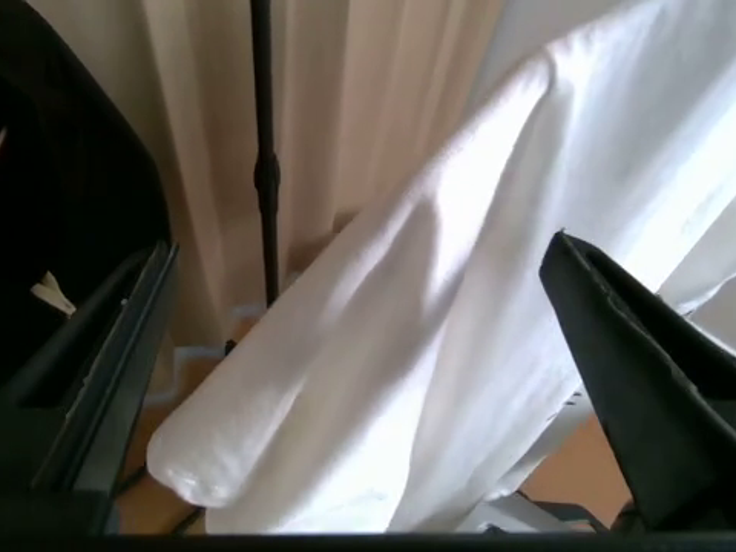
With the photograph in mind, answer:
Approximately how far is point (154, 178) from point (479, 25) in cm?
92.1

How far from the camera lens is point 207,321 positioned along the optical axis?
3.964 ft

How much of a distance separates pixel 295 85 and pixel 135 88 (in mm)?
298

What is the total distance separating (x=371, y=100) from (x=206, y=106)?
1.403 ft

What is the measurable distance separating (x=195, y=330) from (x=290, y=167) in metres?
0.494

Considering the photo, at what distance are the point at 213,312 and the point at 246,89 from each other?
23.25 inches

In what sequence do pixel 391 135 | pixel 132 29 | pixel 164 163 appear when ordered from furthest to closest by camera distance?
pixel 391 135
pixel 164 163
pixel 132 29

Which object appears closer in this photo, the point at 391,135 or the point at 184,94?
the point at 184,94

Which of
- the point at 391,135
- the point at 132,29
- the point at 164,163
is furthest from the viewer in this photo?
the point at 391,135

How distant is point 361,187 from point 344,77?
1.377 feet

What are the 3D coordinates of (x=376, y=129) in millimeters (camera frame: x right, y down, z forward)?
(17, -346, 1180)

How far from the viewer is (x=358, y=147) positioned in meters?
1.173

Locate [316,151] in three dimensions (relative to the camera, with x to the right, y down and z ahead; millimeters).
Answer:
(-110, -264, 1046)

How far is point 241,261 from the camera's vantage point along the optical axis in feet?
3.724

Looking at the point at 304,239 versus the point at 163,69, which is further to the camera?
the point at 304,239

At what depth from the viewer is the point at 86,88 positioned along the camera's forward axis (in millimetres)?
476

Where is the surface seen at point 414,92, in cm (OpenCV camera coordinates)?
(10.9, -44.0, 120.6)

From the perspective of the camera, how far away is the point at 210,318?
1.203 m

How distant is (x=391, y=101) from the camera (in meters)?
1.147

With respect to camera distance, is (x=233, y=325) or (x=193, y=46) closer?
(x=193, y=46)

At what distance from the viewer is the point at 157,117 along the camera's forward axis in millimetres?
684

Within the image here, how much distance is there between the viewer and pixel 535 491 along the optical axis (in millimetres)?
1231

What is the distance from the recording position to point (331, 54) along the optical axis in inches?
34.04
